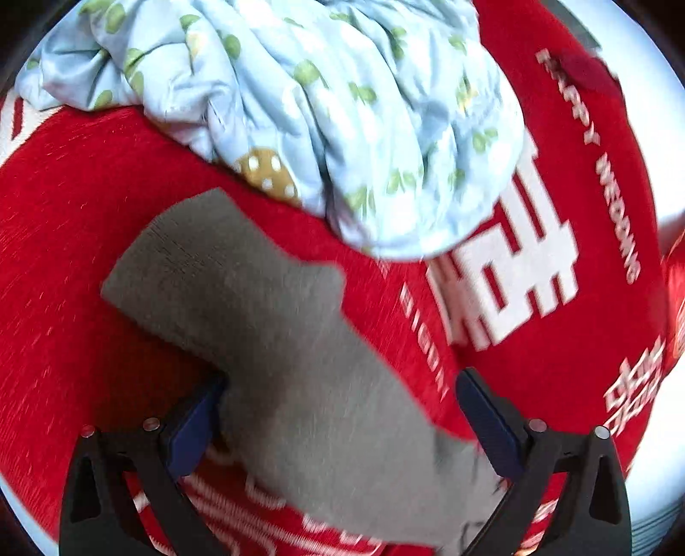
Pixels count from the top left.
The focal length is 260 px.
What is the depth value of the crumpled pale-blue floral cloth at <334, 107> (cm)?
12.3 centimetres
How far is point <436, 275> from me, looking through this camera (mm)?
426 millimetres
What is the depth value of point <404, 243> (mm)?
227 millimetres
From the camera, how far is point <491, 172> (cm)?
22.7 centimetres
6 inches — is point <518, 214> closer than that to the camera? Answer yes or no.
No
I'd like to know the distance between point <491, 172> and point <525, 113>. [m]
0.223 metres
